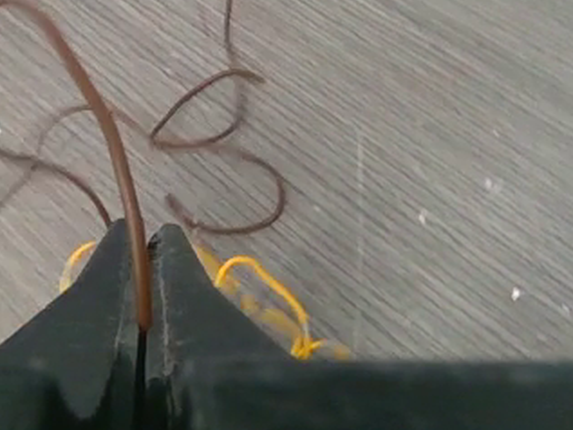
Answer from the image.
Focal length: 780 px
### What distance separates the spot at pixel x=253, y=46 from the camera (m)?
0.285 m

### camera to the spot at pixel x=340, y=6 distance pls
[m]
0.283 m

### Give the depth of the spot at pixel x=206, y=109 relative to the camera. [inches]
11.0 in

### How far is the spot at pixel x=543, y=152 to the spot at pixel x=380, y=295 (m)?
0.067 m

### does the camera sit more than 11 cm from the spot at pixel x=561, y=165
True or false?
true

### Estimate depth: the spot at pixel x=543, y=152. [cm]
25.6 cm

